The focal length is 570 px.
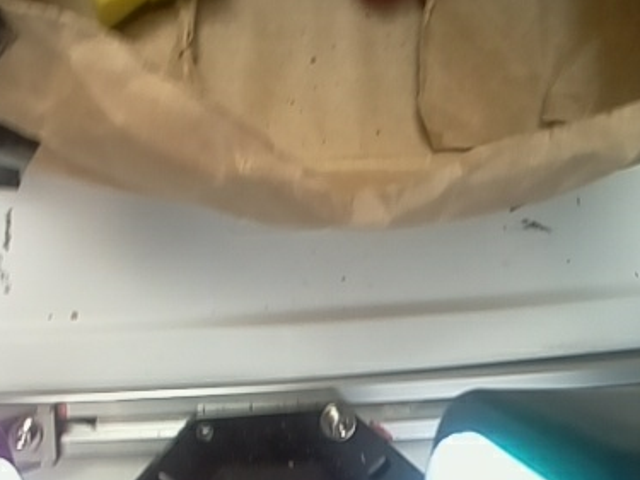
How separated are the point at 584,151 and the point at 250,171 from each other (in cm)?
7.5

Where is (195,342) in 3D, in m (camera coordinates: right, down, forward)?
(-0.053, 0.045, 0.240)

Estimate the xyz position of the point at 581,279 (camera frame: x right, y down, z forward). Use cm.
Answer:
(11.8, 1.8, 27.4)

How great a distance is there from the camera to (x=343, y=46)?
24.9 centimetres

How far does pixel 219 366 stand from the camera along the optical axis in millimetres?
242

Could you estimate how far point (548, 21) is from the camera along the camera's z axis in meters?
0.261

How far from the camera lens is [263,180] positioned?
115 mm

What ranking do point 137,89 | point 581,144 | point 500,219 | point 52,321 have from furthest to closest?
point 500,219, point 52,321, point 581,144, point 137,89

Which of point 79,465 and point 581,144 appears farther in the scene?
point 79,465

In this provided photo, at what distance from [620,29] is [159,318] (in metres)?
0.219

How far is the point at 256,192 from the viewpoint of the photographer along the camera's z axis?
0.398 ft

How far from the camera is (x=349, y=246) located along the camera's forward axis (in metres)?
0.254

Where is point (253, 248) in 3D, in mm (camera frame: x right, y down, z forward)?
(-28, 4, 245)

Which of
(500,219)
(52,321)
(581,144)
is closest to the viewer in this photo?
(581,144)

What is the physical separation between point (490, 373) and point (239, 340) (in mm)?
114

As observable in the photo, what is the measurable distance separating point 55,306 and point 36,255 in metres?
0.024

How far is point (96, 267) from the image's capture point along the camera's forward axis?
23.1cm

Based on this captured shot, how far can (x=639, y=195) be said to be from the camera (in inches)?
10.97

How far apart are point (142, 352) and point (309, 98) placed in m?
0.132

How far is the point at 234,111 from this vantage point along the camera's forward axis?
238 millimetres

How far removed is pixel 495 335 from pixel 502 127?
91 millimetres

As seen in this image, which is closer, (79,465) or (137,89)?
(137,89)
